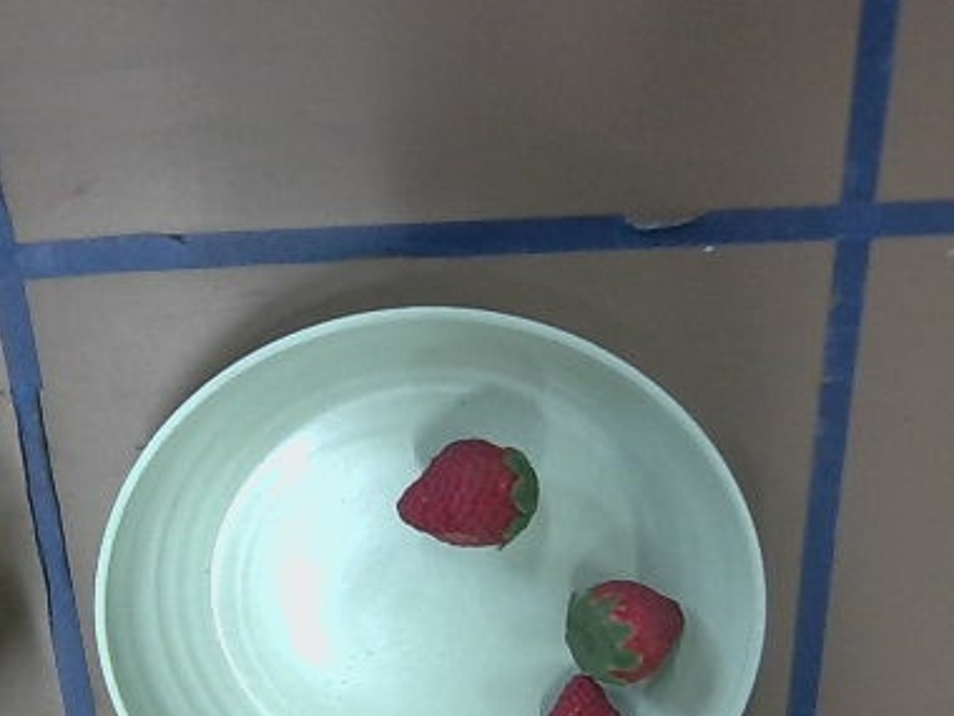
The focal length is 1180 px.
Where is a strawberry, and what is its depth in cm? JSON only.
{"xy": [470, 498], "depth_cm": 31.4}
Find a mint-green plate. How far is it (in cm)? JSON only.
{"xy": [332, 677], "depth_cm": 37.3}
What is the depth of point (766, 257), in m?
0.328
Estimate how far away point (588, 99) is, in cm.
31.1
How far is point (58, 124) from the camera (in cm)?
31.4
